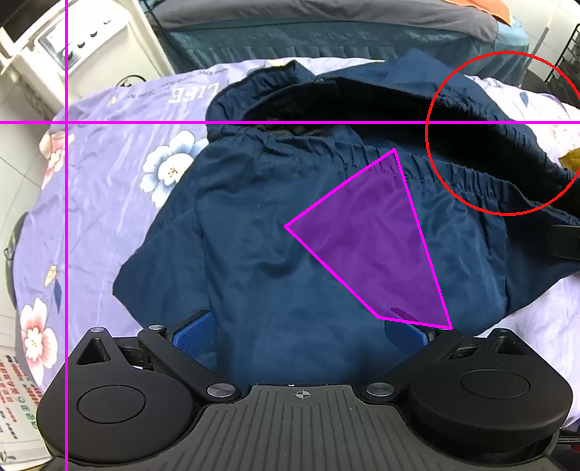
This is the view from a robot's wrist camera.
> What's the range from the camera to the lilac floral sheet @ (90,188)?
The camera is separated from the lilac floral sheet @ (90,188) by 374 millimetres.
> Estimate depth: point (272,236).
Judging by eye, point (272,236) is 226 millimetres from the camera.
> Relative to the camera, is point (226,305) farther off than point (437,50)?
no
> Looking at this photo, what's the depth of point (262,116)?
From where the picture was taken, point (262,116) is about 295 millimetres away.
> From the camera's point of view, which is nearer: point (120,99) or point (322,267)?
Out of point (120,99) and point (322,267), closest to the camera is point (322,267).
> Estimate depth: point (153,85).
The distance between the lens and point (153,85) is 421 millimetres.
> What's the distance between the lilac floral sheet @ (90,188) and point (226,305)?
The 3D distance between the lilac floral sheet @ (90,188) and point (226,305) comes to 394 millimetres.
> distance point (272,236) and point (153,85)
As the crow flies, point (272,236) to point (153,85) is 473 millimetres.
